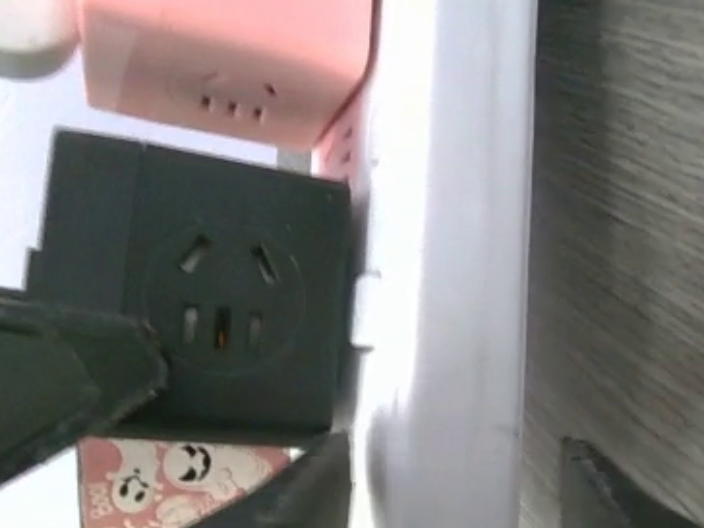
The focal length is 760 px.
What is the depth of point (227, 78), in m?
0.17
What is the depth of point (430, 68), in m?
0.15
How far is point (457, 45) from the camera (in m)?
0.15
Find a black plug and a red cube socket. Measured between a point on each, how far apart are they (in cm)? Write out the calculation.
Black plug: at (221, 252), depth ≈ 14.5 cm
Red cube socket: at (225, 6), depth ≈ 15.5 cm
Gap across the image ≈ 5.2 cm
Depth gap = 15.5 - 14.5 = 1.0 cm
Total distance = √(gap across the image² + depth gap²) = √(5.2² + 1.0²) = 5.3 cm
